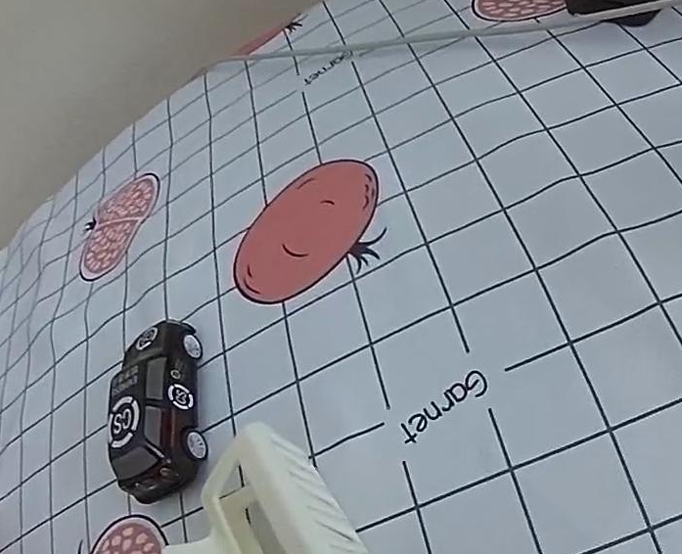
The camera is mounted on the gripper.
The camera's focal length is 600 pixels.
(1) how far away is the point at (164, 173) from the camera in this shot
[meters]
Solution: 0.346
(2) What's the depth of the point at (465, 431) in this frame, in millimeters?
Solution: 168
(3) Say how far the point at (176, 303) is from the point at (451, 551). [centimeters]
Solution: 17.2
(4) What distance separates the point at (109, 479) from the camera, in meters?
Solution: 0.237
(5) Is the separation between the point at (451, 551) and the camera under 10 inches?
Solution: Yep.
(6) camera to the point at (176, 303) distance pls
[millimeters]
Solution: 270
